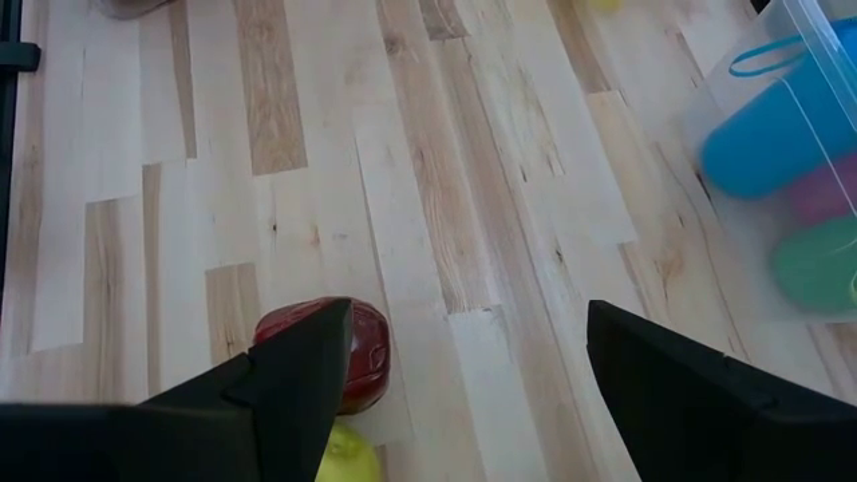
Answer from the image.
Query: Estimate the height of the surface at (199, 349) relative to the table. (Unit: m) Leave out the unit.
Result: 0.000
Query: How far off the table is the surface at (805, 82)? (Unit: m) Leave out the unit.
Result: 0.122
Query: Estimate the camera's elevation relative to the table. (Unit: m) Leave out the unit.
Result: 0.337
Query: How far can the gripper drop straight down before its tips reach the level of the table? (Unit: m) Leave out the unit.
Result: 0.229
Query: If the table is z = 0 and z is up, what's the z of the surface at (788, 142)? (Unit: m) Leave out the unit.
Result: 0.087
